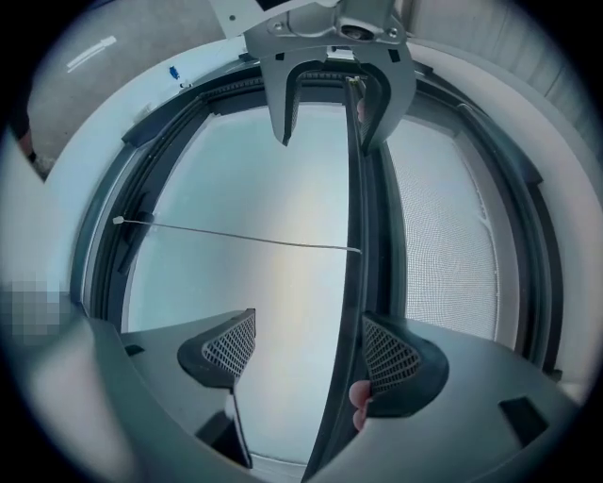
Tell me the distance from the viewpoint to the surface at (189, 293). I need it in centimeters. 17.1
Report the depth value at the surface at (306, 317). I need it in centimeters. 15.6
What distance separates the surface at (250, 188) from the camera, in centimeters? 21.5
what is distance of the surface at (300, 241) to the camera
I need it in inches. 7.3
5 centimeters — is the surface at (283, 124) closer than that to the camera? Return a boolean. false
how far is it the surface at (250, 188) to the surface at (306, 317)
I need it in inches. 8.2
